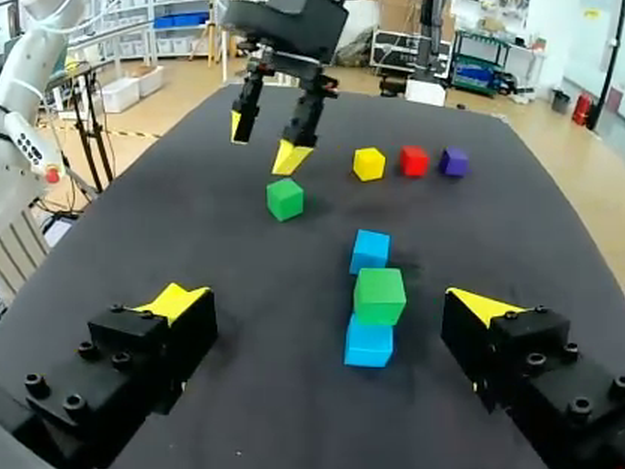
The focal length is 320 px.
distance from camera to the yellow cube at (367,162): 39 centimetres
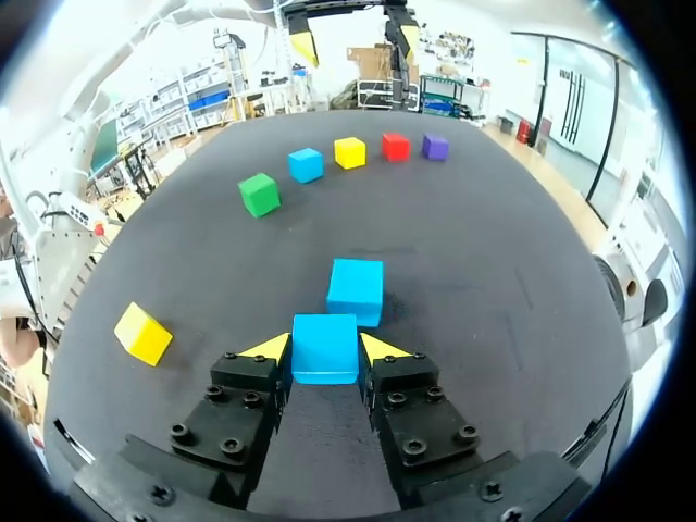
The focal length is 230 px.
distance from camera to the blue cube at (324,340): 10 centimetres
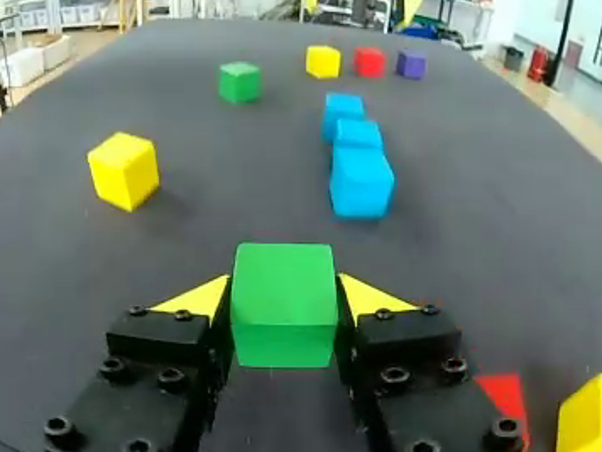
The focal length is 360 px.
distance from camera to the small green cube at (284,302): 10 centimetres
